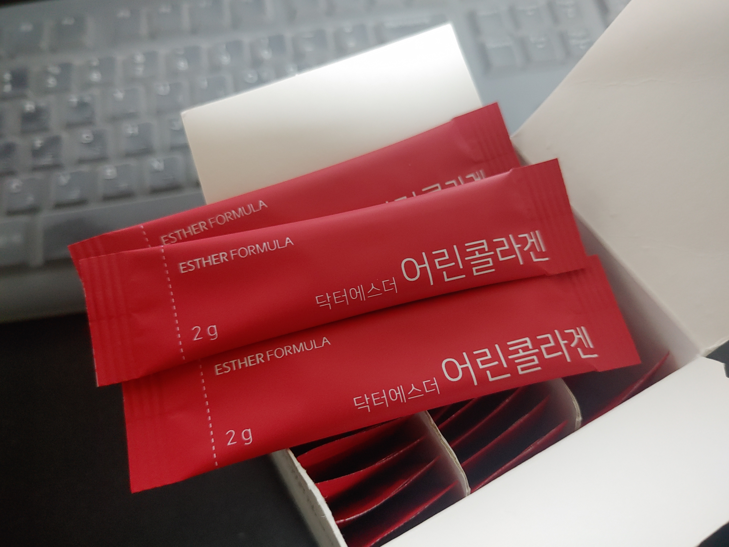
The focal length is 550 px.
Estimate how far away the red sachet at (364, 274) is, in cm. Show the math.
Opposite edges: (89, 325), (575, 223)
Real size ~ 10.3 cm
Apparent size = sqrt((575 - 89)**2 + (325 - 223)**2) = 497 px
Depth = focal length * real size / apparent size = 550 * 10.3 / 497 = 11.4 cm
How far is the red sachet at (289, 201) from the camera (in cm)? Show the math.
Opposite edges: (74, 260), (501, 118)
Real size ~ 10.4 cm
Apparent size = sqrt((501 - 74)**2 + (260 - 118)**2) = 450 px
Depth = focal length * real size / apparent size = 550 * 10.4 / 450 = 12.7 cm
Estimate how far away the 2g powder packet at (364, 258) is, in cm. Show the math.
Opposite edges: (89, 325), (576, 222)
Real size ~ 10.3 cm
Apparent size = sqrt((576 - 89)**2 + (325 - 222)**2) = 498 px
Depth = focal length * real size / apparent size = 550 * 10.3 / 498 = 11.4 cm
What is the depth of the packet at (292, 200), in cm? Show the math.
Opposite edges: (74, 260), (502, 116)
Real size ~ 10.4 cm
Apparent size = sqrt((502 - 74)**2 + (260 - 116)**2) = 452 px
Depth = focal length * real size / apparent size = 550 * 10.4 / 452 = 12.7 cm
